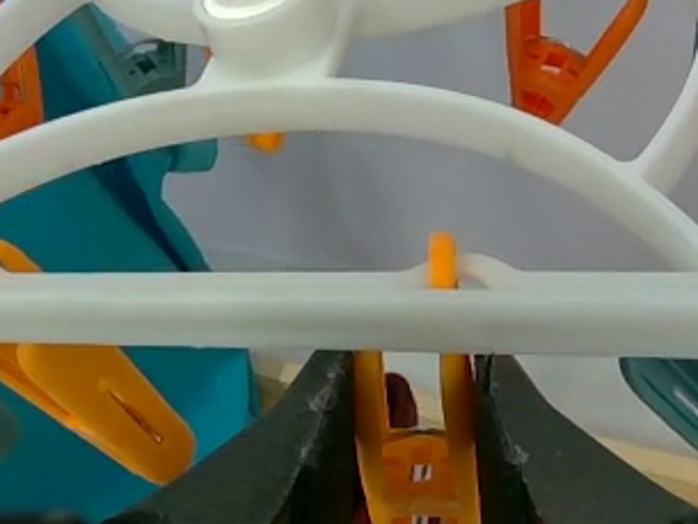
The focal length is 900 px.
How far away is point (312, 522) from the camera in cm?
9.1

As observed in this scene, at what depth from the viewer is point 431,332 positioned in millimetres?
126

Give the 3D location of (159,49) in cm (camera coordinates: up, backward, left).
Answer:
(4.9, -21.0, 4.4)

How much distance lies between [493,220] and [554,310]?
1.701 feet

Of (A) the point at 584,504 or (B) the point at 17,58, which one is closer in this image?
(A) the point at 584,504

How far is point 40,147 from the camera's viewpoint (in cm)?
16.2

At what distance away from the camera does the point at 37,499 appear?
55.3cm

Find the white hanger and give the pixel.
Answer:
[385,115]

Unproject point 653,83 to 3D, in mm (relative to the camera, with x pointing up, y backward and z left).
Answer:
(100, -484, -170)

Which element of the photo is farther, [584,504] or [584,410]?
[584,410]

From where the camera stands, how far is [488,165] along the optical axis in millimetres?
586

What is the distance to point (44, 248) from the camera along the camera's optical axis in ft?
1.511

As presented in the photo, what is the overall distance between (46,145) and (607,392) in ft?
1.752

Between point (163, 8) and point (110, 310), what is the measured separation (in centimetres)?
8.1

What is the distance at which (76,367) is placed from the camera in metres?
0.171

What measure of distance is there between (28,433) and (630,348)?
0.463 meters

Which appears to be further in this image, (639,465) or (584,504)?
(639,465)

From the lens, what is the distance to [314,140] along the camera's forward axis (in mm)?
629
